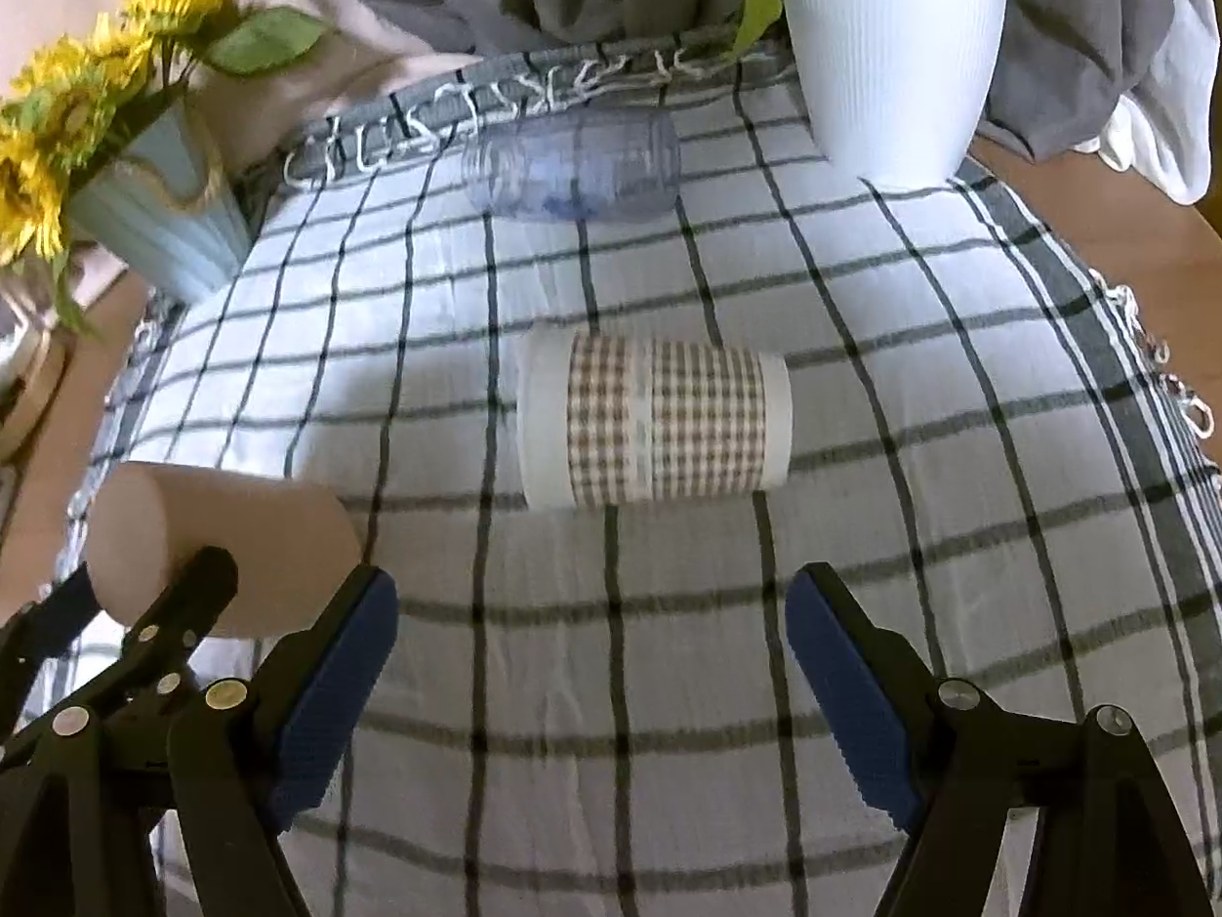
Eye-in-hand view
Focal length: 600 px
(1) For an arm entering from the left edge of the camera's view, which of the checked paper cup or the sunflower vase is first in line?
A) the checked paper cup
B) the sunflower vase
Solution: B) the sunflower vase
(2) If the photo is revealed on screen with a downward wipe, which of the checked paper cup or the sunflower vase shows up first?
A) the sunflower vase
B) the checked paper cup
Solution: A) the sunflower vase
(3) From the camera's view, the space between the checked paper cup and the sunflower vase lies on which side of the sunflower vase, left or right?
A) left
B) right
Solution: B) right
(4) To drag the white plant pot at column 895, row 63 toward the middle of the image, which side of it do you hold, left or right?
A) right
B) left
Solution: B) left
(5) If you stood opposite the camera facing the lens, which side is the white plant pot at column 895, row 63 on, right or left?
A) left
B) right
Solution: A) left
